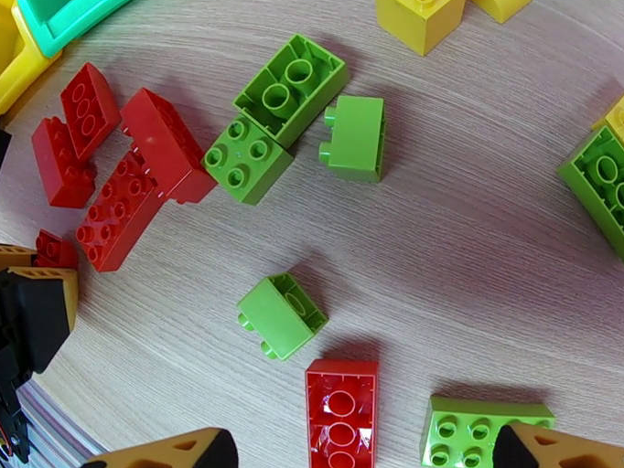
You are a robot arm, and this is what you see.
Once the picture is given a quarter turn to the right, is the red lego at column 341, row 387 positioned higher or lower than the light green lego at column 463, row 428?
Higher

Suppose the camera faces due south. Is the light green lego at column 463, row 428 on the west or east side of the red lego at column 341, row 387?
West

